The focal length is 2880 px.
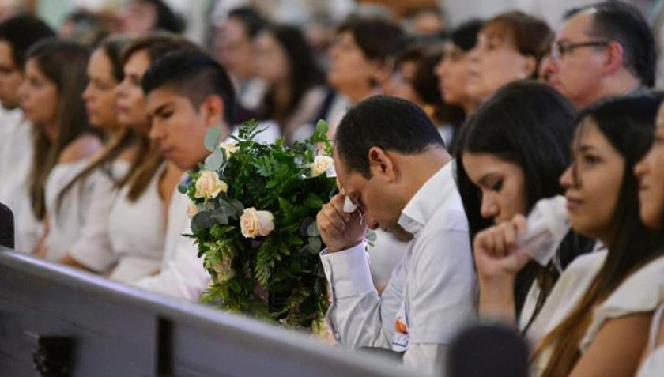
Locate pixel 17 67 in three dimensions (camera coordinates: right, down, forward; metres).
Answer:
(-1.35, -0.52, 12.33)

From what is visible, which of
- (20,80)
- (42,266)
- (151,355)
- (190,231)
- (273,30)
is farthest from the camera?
(273,30)

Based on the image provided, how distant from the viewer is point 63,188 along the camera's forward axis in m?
10.1

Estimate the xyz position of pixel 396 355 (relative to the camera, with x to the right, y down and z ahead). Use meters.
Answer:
(0.14, 0.36, 6.12)

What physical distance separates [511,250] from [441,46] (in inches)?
245

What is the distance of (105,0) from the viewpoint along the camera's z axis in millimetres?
22172

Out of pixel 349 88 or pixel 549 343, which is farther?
pixel 349 88

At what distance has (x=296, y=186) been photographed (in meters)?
6.58

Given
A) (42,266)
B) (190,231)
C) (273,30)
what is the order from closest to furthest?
(42,266) < (190,231) < (273,30)

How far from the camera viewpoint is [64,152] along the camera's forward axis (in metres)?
10.8

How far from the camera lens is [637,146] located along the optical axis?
524 cm

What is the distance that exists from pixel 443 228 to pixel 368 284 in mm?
588

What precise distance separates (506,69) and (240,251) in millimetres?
3126

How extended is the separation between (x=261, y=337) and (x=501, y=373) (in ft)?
2.80

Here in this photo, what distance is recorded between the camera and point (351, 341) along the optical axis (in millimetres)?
6456

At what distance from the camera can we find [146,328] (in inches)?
197

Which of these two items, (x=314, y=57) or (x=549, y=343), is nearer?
(x=549, y=343)

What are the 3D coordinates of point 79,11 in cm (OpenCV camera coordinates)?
(-180, -126, 2055)

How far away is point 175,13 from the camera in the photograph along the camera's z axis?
18.3 meters

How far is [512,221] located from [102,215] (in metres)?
4.60

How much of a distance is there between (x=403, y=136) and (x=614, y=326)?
50.1 inches

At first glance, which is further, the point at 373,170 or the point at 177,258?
the point at 177,258

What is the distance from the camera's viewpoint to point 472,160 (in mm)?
5814
